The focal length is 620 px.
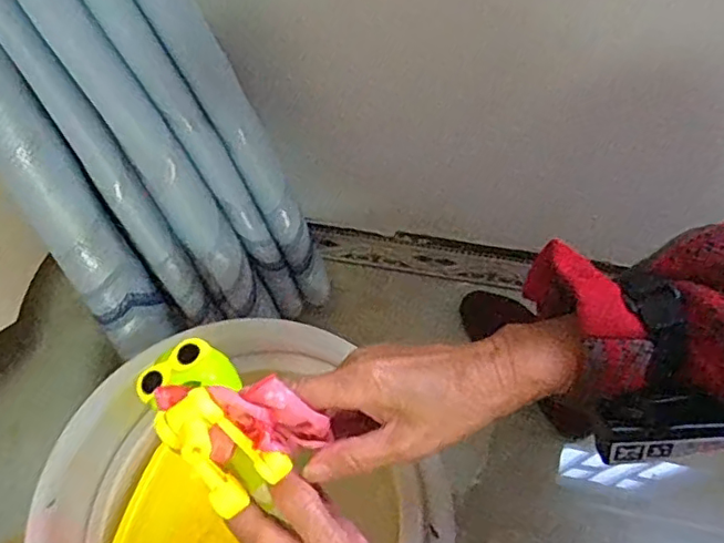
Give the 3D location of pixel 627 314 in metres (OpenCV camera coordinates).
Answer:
(0.138, 0.022, 0.324)

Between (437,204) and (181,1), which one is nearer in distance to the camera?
(181,1)

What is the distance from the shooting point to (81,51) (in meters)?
0.376

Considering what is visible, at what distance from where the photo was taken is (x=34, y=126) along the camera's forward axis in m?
0.409

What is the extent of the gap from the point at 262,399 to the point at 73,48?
241 mm

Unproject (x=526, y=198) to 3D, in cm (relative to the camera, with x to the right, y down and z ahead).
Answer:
(18.5, -8.2, 70.1)

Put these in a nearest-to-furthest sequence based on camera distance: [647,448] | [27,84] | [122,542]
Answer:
[647,448] → [27,84] → [122,542]

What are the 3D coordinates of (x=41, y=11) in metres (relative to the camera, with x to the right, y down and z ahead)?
(-0.178, -0.144, 0.345)

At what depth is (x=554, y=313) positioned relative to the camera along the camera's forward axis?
0.357m

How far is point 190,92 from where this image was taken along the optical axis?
45.1 cm

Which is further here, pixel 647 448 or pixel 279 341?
pixel 279 341

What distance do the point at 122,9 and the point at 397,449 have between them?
302mm

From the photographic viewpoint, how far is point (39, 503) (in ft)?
1.581

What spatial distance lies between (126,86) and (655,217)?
550 mm

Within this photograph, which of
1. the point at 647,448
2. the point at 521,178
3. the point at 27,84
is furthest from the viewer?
the point at 521,178

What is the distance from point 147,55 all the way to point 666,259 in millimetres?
341

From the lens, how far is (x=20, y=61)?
0.367 m

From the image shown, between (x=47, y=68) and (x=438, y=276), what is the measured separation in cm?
59.6

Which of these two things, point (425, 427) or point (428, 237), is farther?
point (428, 237)

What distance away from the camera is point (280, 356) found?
556 millimetres

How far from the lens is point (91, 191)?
47.8 cm

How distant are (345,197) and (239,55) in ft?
0.711

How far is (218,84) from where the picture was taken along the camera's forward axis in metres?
0.471
